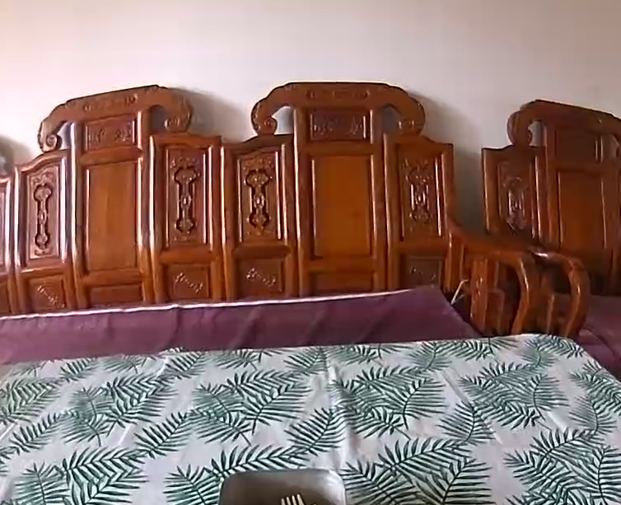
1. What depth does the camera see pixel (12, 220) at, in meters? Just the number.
1.48
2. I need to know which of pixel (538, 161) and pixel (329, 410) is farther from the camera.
pixel (538, 161)
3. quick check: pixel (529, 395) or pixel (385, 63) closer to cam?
pixel (529, 395)
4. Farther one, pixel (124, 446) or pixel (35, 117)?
pixel (35, 117)
